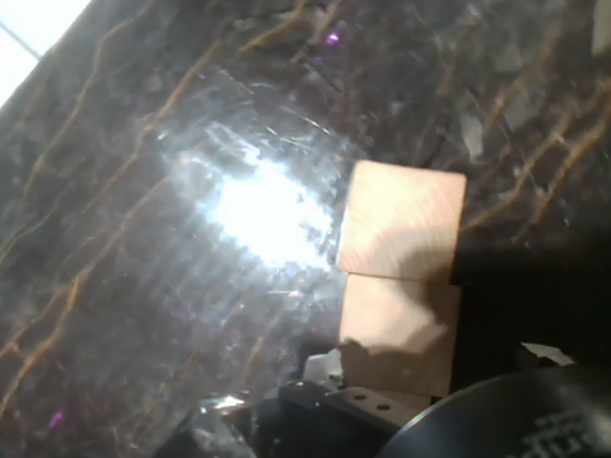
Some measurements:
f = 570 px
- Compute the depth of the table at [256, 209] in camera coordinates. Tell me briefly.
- About 29.8 centimeters.
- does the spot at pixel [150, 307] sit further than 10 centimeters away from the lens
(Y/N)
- Y.
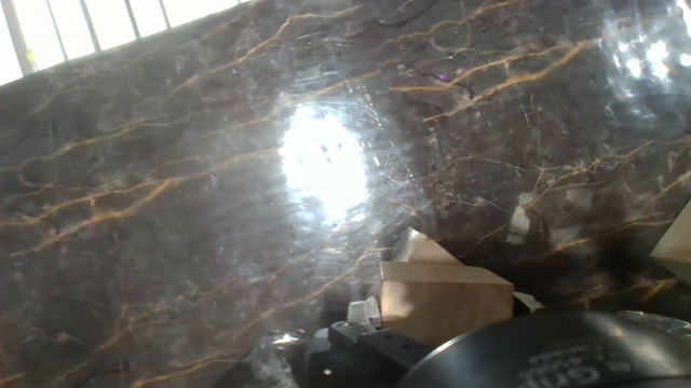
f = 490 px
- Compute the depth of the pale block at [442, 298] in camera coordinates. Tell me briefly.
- About 17.9 centimeters.
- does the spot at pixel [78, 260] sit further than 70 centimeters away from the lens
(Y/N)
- N.
